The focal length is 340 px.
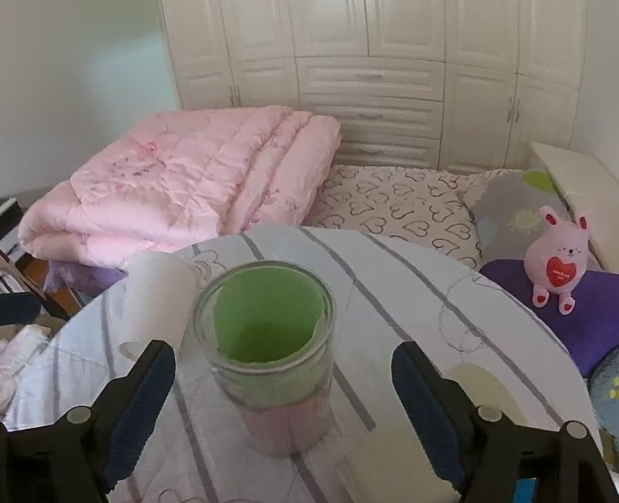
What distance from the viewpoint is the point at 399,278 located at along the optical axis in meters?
0.342

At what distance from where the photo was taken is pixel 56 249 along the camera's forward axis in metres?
0.915

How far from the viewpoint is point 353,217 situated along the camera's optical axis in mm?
1193

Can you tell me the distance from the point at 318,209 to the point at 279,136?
0.309m

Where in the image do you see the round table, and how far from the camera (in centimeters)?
(498, 321), 28.6 centimeters

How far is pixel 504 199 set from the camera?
3.262 feet

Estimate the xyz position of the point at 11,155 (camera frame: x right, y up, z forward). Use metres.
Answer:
(-2.000, 0.677, 1.587)

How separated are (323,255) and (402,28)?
1.591m

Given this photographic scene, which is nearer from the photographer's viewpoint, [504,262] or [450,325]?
[450,325]

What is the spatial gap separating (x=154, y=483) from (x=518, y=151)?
6.737 feet

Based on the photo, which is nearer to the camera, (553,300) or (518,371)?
(518,371)

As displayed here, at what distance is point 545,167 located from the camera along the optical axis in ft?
3.657

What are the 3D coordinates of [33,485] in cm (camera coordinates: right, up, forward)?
(-7.2, -6.3, 5.1)

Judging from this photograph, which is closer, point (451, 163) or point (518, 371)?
point (518, 371)

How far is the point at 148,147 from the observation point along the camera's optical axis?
46.42 inches

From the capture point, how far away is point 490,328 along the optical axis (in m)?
0.282

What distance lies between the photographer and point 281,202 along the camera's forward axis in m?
0.942

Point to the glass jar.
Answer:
(268, 349)

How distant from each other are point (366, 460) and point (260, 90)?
6.473ft
